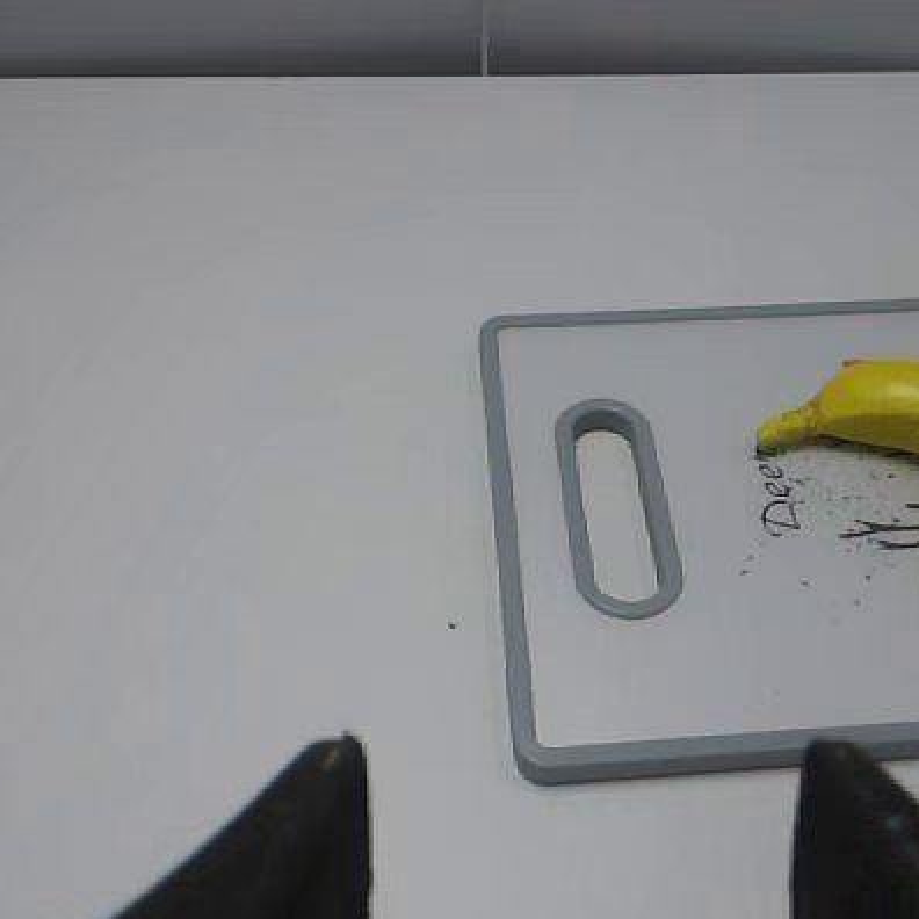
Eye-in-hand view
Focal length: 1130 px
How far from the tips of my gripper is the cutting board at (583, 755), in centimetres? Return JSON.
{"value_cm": 26.3}
